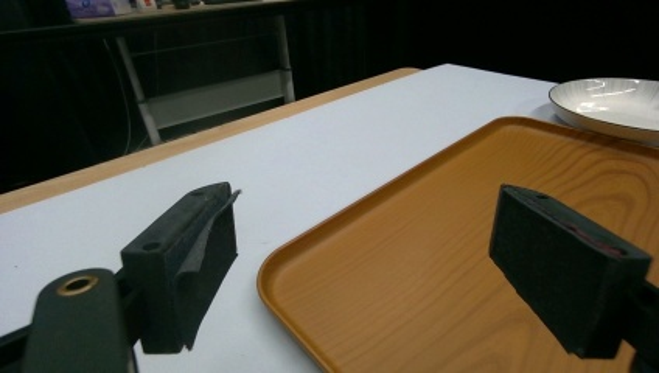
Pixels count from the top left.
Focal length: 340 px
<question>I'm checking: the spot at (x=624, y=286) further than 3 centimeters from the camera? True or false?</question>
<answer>true</answer>
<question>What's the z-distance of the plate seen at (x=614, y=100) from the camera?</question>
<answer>The camera is 44.5 centimeters from the plate seen at (x=614, y=100).</answer>
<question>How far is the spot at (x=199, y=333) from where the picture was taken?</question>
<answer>It's 20.3 centimeters away.</answer>
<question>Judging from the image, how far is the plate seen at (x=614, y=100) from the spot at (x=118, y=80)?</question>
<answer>Just about 164.4 centimeters.</answer>
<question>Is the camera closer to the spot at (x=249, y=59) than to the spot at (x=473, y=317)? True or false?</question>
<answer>false</answer>
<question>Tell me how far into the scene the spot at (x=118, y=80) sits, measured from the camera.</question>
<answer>It's about 142.5 centimeters away.</answer>
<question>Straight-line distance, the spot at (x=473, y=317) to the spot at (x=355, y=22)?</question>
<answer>About 177.9 centimeters, straight-line.</answer>
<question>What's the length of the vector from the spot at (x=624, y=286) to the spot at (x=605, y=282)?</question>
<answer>I'd say 0.3 centimeters.</answer>
